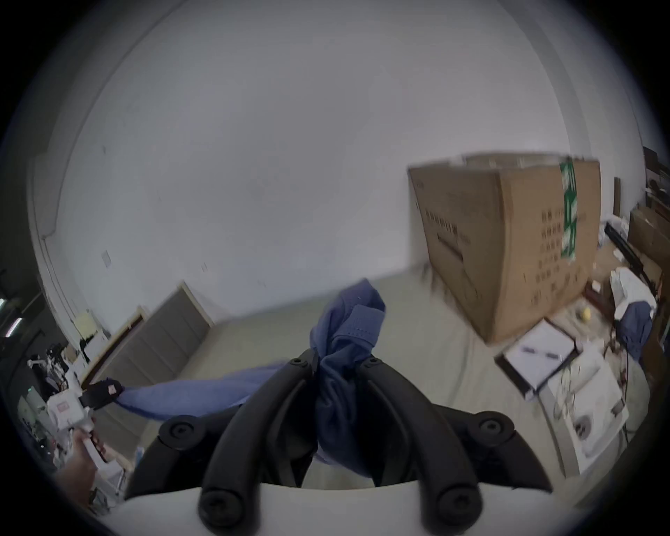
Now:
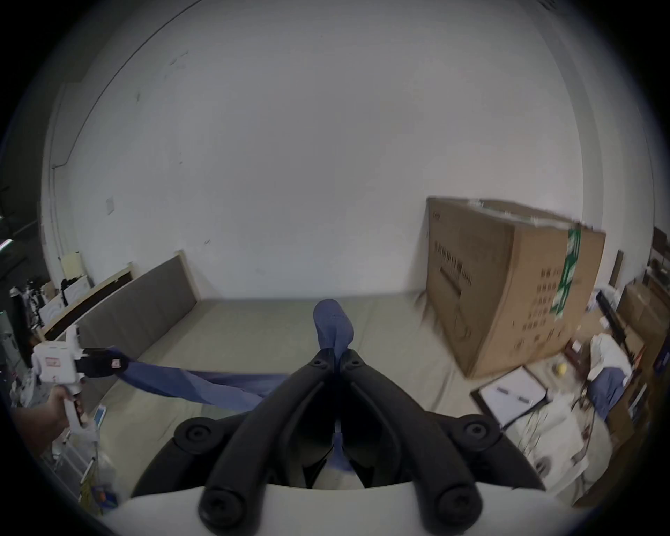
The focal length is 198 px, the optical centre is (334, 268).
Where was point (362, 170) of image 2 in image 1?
[335, 157]
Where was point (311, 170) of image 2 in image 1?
[284, 171]
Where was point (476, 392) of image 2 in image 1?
[501, 356]
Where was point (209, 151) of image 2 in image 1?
[183, 179]
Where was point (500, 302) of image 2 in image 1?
[504, 259]
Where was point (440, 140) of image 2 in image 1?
[405, 107]
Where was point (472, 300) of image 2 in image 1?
[476, 263]
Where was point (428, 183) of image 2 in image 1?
[405, 153]
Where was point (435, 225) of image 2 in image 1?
[422, 194]
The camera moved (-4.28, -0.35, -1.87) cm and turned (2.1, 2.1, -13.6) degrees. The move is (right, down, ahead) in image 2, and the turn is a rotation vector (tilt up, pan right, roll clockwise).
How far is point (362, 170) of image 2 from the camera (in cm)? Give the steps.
Match in image 1: (335, 157)
Lens distortion: too large to triangulate
Depth by eye ≈ 81.6 cm
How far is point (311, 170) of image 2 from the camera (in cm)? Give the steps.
Match in image 1: (284, 171)
Lens distortion: too large to triangulate
Depth by eye ≈ 84.5 cm
